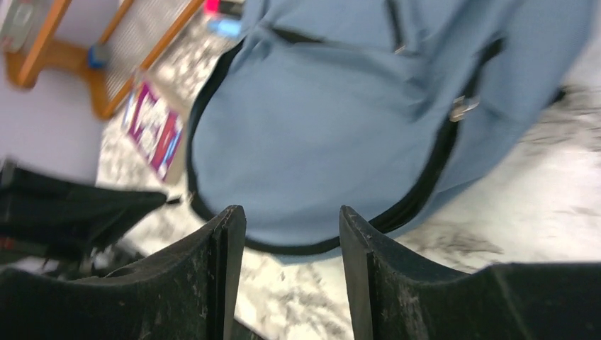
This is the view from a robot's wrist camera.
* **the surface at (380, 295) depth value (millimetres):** 66
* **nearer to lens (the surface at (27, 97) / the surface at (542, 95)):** surface at (542, 95)
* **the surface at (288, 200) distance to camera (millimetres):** 287
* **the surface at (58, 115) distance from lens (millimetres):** 691
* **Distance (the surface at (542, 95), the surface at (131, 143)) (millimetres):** 678
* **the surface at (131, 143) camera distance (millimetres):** 640
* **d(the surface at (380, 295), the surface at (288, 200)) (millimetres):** 223
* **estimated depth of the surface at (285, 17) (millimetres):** 318
